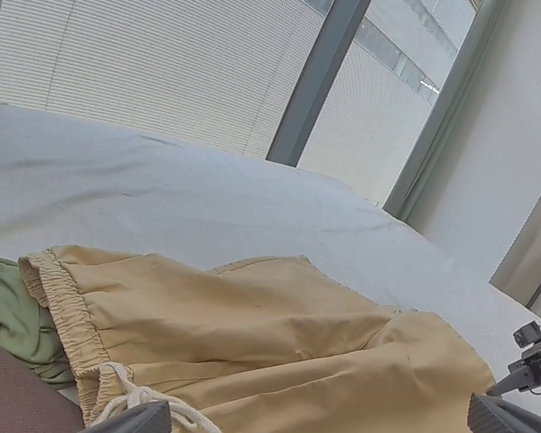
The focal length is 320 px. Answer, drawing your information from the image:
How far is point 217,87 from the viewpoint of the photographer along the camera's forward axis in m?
1.303

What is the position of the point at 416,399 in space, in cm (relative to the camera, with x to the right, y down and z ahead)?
(16.8, 21.5, 31.4)

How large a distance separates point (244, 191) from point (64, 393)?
0.710 meters

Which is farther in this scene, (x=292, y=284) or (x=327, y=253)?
(x=327, y=253)

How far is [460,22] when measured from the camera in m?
1.777

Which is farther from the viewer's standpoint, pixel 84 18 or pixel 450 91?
pixel 450 91

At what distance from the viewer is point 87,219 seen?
44.7 cm

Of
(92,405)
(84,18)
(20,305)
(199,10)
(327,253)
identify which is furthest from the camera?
(199,10)

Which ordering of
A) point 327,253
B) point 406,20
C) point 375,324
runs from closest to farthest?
point 375,324
point 327,253
point 406,20

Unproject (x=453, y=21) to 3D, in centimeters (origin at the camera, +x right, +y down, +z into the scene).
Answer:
(115.8, -132.3, 173.9)

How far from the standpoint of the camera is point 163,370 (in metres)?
0.236

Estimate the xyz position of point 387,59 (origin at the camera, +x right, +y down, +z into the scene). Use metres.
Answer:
(0.628, -0.886, 1.620)

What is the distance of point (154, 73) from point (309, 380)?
1.192m

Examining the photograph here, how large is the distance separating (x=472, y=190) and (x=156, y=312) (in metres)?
2.111

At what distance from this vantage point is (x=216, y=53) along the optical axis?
1.223 meters

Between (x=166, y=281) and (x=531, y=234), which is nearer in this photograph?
(x=166, y=281)

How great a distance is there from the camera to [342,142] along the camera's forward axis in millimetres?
1748

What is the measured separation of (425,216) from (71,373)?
2193mm

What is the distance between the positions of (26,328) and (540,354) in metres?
0.613

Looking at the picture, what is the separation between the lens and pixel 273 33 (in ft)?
4.298

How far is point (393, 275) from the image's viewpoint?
718 mm

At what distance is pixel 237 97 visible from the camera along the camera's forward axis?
138.5 cm

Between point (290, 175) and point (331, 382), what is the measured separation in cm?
113.1
